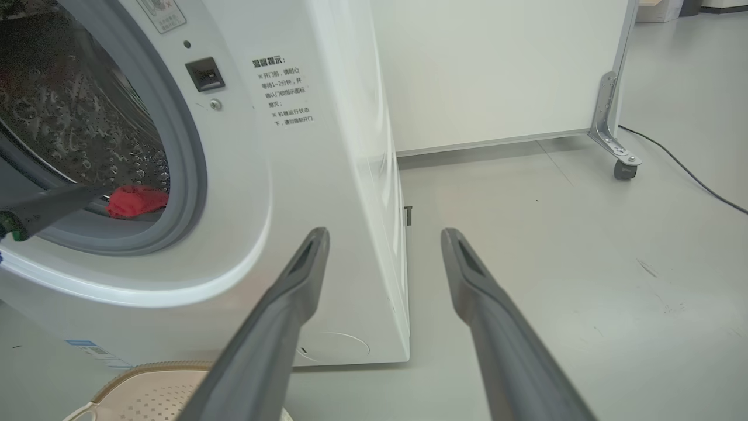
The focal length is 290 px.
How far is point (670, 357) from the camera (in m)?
0.40
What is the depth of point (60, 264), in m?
0.36
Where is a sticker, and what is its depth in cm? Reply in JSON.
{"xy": [175, 19], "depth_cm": 18.6}
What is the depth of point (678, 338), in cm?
41.2
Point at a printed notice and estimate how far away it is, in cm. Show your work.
Pixel: (281, 79)
Edge pixels: (262, 94), (308, 86)
Size in the image = √((308 - 262)² + (94 - 86)²) = 47 px
Actual size ≈ 3.3 cm
Distance from the camera = focal length × actual size / size in the image = 290 × 3.3 / 47 = 20.4 cm
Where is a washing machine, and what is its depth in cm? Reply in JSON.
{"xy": [208, 100], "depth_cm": 21.9}
